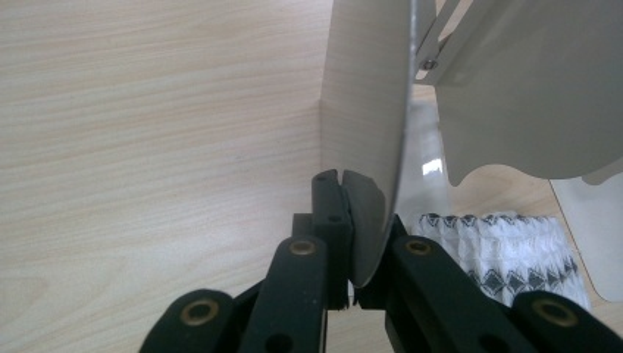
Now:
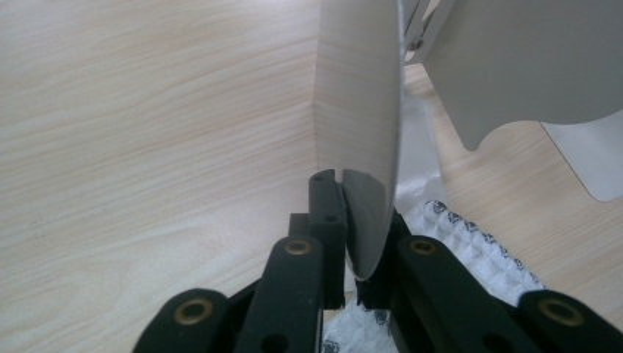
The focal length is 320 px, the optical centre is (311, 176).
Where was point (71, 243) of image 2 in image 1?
[270, 181]
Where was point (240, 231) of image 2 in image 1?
[423, 194]
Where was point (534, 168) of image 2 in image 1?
out of view
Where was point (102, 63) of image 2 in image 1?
[290, 24]
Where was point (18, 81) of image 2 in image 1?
[217, 30]
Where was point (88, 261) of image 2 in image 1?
[287, 200]
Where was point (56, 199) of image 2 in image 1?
[255, 140]
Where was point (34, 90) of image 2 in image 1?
[231, 40]
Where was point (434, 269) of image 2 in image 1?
on the gripper
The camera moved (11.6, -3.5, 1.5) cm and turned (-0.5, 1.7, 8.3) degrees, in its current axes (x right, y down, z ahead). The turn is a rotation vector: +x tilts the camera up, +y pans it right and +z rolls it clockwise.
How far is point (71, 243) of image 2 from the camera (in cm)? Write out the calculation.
In image 1: (270, 181)
Lens distortion: small
Corrected for the turn = (270, 181) rotated by (0.5, -1.7, -8.3) degrees = (261, 185)
Disparity in x = 261 - 71 = 190 px
Pixels from centre = 261 - 311 = -50 px
Depth = (focal length * move right - pixels from centre * move ahead) / disparity = (320 * 11.6 - (-50) * 1.5) / 190 = (3712 - (-75)) / 190 = 3787 / 190 = 19.9 cm
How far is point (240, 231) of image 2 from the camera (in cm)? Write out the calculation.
In image 1: (423, 194)
Lens distortion: small
Corrected for the turn = (423, 194) rotated by (0.5, -1.7, -8.3) degrees = (414, 176)
Disparity in x = 414 - 240 = 174 px
Pixels from centre = 414 - 311 = 103 px
Depth = (focal length * move right - pixels from centre * move ahead) / disparity = (320 * 11.6 - 103 * 1.5) / 174 = (3712 - 154.5) / 174 = 3557.5 / 174 = 20.4 cm
